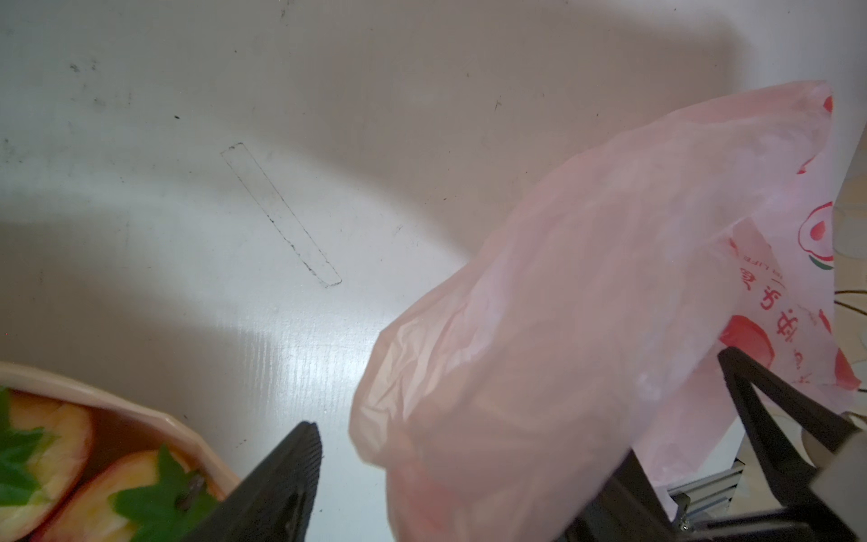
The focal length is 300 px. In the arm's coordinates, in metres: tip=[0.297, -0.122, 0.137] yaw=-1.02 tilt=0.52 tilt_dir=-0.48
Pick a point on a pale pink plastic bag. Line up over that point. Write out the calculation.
Pale pink plastic bag: at (540, 422)
Spot straight below the gripper: (351, 314)
Offset right in the image: about 0.079 m
Offset up in the image: about -0.041 m
Image right, in the arm's axes = (cos(yaw), sin(yaw)) = (cos(-1.02), sin(-1.02)) = (0.523, -0.852)
Image up, in the arm's axes = (-sin(yaw), cos(yaw)) = (0.852, 0.523)
Move = offset right * image right + offset up * image up = 0.079 * (0.523, -0.852) + (-0.041) * (0.852, 0.523) = (0.006, -0.089) m
Goal = tip + move = (0.297, -0.122) + (0.006, -0.089) = (0.303, -0.211) m
Distance to move = sqrt(0.006^2 + (-0.089)^2) = 0.089 m
Lined up already (within 0.02 m)? 0.089 >= 0.02, so no
